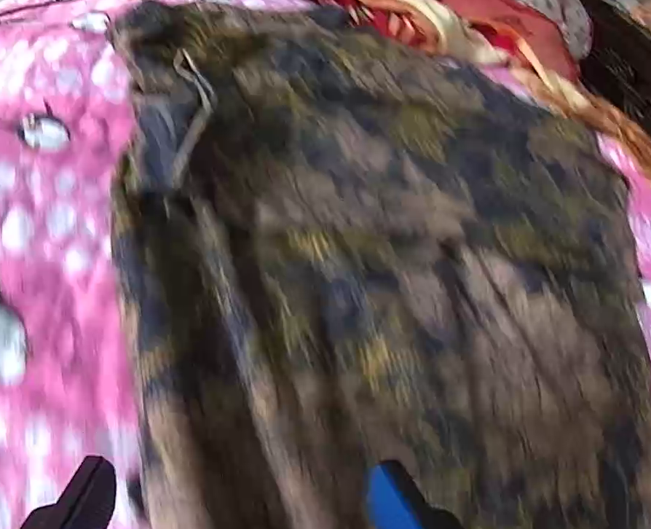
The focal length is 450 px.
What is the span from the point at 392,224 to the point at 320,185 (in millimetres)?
47

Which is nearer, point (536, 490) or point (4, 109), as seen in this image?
point (536, 490)

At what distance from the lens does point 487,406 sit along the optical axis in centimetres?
21.8

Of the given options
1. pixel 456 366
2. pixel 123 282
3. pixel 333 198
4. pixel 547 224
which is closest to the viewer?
pixel 123 282

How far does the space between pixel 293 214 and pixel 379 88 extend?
5.38 inches

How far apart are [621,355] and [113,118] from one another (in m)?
0.40

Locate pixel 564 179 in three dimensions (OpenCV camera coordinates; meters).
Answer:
(0.203, -0.079, 0.336)

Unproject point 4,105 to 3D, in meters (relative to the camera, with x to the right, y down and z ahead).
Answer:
(-0.207, -0.121, 0.233)

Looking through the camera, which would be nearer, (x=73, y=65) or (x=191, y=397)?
(x=191, y=397)

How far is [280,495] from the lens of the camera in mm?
156

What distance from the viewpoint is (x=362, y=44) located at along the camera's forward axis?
1.114 feet

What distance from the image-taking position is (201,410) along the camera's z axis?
157 mm

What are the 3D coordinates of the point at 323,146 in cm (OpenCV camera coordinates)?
(0.1, -7.3, 27.1)

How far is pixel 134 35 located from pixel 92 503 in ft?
0.85

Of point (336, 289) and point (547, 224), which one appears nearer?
point (336, 289)

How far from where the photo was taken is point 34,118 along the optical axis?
0.761 feet

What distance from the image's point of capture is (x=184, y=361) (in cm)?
16.5

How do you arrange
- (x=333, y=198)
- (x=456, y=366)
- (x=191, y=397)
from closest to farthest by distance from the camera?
(x=191, y=397), (x=456, y=366), (x=333, y=198)

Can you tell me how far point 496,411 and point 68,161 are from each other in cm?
27.5

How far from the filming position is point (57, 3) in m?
0.39

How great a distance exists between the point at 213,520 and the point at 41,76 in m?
0.30

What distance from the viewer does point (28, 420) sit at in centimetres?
14.3

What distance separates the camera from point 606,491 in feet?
0.69
